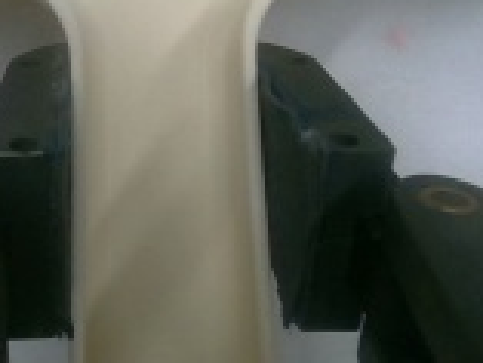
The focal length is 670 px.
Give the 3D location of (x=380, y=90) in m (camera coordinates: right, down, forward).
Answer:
(0.022, -0.015, 0.115)

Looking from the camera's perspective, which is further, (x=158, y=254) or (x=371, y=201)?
(x=158, y=254)

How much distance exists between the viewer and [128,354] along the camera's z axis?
9.7 centimetres

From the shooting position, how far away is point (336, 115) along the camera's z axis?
7.3cm

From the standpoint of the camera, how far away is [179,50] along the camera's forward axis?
99 millimetres

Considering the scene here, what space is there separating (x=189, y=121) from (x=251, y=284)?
0.03 m

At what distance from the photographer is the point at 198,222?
99 millimetres

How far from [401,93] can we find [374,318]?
0.05m

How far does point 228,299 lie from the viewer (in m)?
0.10

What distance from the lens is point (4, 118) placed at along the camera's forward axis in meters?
0.07

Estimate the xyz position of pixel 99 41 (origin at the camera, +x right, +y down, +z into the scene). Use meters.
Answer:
(-0.021, -0.021, 0.097)

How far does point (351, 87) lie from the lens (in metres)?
0.12

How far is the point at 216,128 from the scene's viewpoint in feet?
0.33

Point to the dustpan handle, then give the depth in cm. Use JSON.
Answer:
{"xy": [164, 284], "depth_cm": 9.8}

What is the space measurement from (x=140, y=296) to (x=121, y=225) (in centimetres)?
1.1

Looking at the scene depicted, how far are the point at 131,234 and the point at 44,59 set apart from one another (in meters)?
0.03

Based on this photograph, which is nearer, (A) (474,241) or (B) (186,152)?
(A) (474,241)
